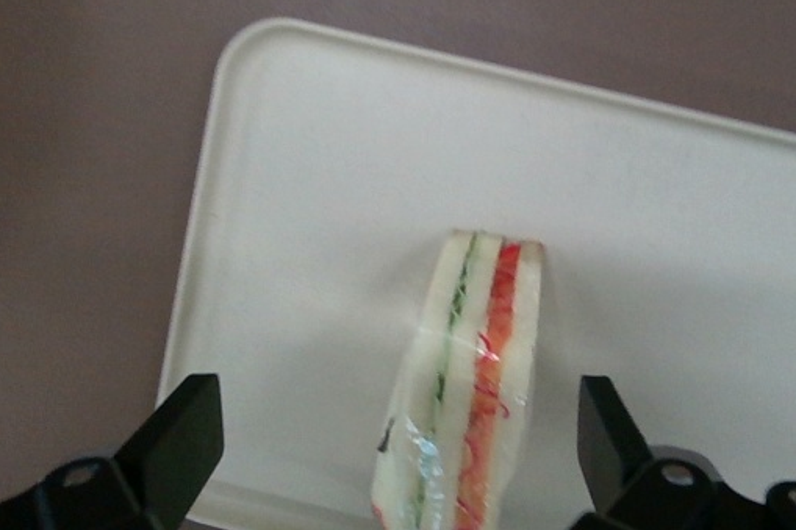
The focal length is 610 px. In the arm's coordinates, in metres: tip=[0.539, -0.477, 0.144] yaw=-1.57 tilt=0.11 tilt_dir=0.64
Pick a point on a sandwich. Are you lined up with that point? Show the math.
Sandwich: at (471, 391)
Where the gripper would land: (434, 296)
Gap right in the picture ≈ 0.016 m
Gap up in the picture ≈ -0.032 m
Picture right, in the arm's axes = (cos(yaw), sin(yaw)) = (cos(-1.57), sin(-1.57)) = (0.001, -1.000)
Picture up, in the arm's axes = (-sin(yaw), cos(yaw)) = (1.000, 0.001)
Move = gap right × picture right + gap up × picture up = 0.016 × (0.001, -1.000) + (-0.032) × (1.000, 0.001) = (-0.032, -0.016) m
Goal = tip + move = (0.539, -0.477) + (-0.032, -0.016) = (0.507, -0.493) m
Distance to move = √((-0.032)² + (-0.016)²) = 0.036 m
Lined up (within 0.02 m)? 0.036 ≥ 0.02, so no
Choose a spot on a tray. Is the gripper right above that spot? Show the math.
Tray: at (695, 213)
Where the gripper would land: (434, 296)
Gap right in the picture ≈ 0.123 m
Gap up in the picture ≈ 0.029 m
Picture right, in the arm's axes = (cos(yaw), sin(yaw)) = (cos(-1.57), sin(-1.57)) = (0.001, -1.000)
Picture up, in the arm's axes = (-sin(yaw), cos(yaw)) = (1.000, 0.001)
Move = gap right × picture right + gap up × picture up = 0.123 × (0.001, -1.000) + 0.029 × (1.000, 0.001) = (0.029, -0.123) m
Goal = tip + move = (0.539, -0.477) + (0.029, -0.123) = (0.568, -0.600) m
Distance to move = √(0.029² + (-0.123)²) = 0.126 m
Lined up (within 0.02 m)? 0.126 ≥ 0.02, so no
